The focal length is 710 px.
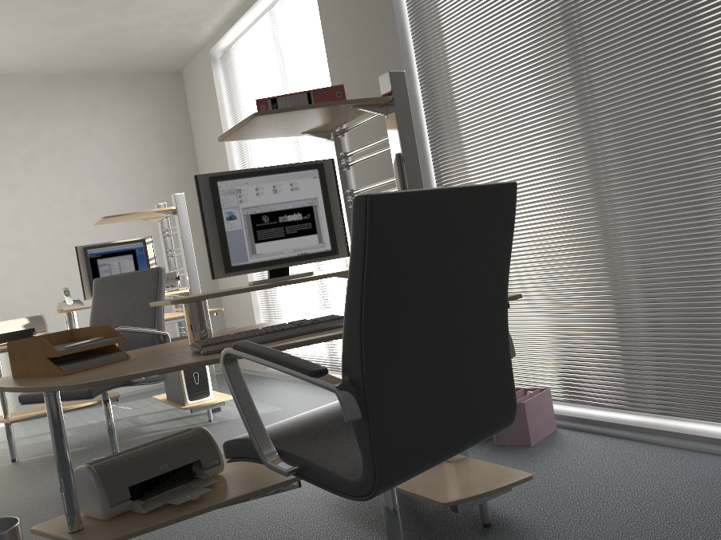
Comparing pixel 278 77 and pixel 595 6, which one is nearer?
pixel 595 6

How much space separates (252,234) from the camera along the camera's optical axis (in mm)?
2542

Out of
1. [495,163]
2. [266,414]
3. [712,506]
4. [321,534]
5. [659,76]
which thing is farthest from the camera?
[266,414]

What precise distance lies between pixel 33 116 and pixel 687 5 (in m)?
5.52

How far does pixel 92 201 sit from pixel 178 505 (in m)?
4.90

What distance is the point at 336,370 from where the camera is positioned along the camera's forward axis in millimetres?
5268

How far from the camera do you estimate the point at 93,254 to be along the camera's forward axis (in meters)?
4.89

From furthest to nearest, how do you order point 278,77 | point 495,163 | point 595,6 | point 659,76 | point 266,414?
point 278,77 → point 266,414 → point 495,163 → point 595,6 → point 659,76

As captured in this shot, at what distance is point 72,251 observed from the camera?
6336 millimetres

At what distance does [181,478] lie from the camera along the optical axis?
231 cm

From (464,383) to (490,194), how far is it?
0.42m

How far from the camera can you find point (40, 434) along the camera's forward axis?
17.3 ft

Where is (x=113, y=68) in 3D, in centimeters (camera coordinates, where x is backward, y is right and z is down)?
(-652, -227, -185)

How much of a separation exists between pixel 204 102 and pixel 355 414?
18.7 ft

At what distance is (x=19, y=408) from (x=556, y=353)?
4.76 m

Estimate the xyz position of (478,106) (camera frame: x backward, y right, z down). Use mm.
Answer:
(-3512, 586, -812)

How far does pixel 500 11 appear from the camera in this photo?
3287mm

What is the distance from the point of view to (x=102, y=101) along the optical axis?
258 inches

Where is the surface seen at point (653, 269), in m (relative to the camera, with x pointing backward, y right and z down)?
(-2.80, 1.16, 0.00)

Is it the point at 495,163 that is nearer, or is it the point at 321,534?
the point at 321,534

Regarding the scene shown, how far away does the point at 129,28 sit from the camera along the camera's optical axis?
558cm

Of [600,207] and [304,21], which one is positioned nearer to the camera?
[600,207]

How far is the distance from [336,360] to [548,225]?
2409mm
